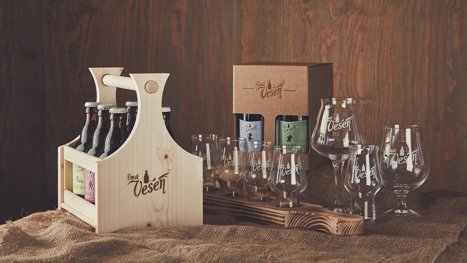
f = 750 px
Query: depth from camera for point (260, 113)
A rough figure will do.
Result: 149 centimeters, roughly.
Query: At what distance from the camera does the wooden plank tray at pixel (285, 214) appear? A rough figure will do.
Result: That's 130 centimeters.
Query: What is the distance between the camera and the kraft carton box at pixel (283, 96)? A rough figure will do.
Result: 147 centimeters, roughly.
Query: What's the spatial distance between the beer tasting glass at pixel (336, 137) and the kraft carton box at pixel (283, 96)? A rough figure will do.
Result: That's roughly 17 centimeters.
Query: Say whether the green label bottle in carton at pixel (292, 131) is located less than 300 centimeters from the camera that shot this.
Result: Yes
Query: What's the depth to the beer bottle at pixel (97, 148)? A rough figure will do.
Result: It's about 133 centimeters away.
